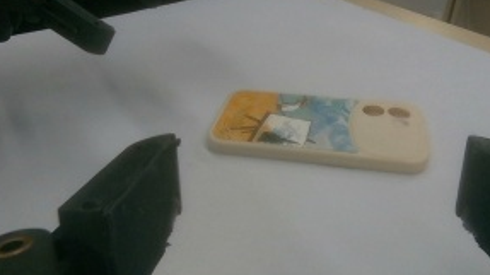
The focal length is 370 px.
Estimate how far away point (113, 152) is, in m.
0.286
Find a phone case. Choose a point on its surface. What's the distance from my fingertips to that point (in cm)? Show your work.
Where the fingertips would meet: pixel (314, 151), depth ≈ 11.2 cm
Phone case: pixel (352, 134), depth ≈ 28.8 cm
Ahead = object depth - fingertip depth = 28.8 - 11.2 = 17.6 cm
Right of the fingertips ≈ 4.3 cm
Down from the fingertips ≈ -0.3 cm
Straight-line distance = √(ahead² + right² + down²) = √(17.6² + 4.3² + (-0.3)²) = 18.1 cm
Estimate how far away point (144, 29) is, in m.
0.479
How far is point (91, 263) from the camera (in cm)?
6.5
